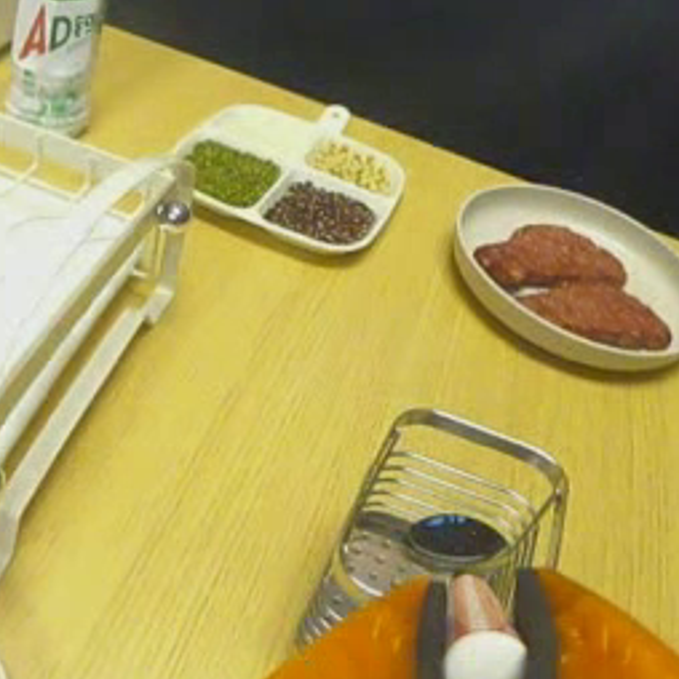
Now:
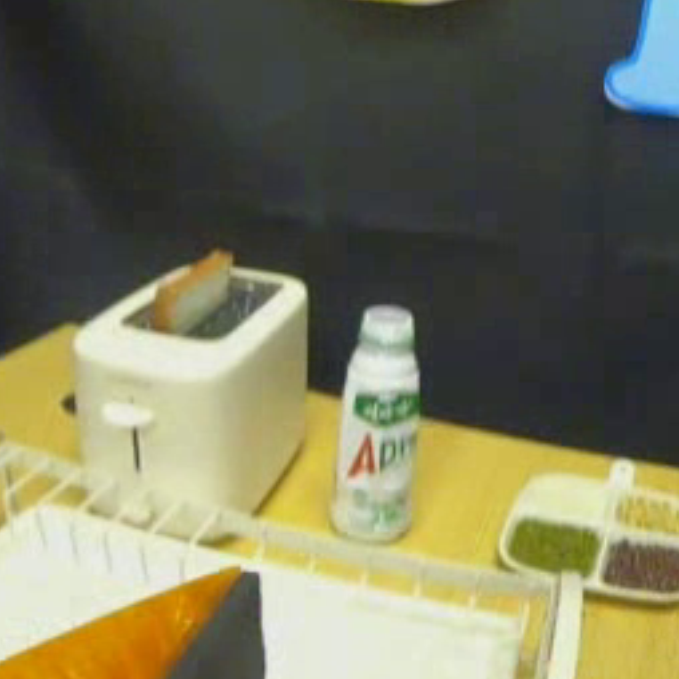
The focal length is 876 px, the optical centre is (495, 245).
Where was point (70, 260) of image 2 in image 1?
out of view
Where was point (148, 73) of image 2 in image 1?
out of view
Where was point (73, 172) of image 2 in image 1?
out of view
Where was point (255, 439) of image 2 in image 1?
out of view
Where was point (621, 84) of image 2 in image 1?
out of view
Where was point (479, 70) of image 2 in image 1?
out of view
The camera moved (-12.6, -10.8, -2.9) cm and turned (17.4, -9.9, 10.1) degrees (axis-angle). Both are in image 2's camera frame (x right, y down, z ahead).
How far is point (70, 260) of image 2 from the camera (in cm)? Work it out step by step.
In image 1: out of view, so can't triangulate
Estimated depth ≈ 98.7 cm
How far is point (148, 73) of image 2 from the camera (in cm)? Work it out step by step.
In image 1: out of view, so can't triangulate
Estimated depth ≈ 94.2 cm
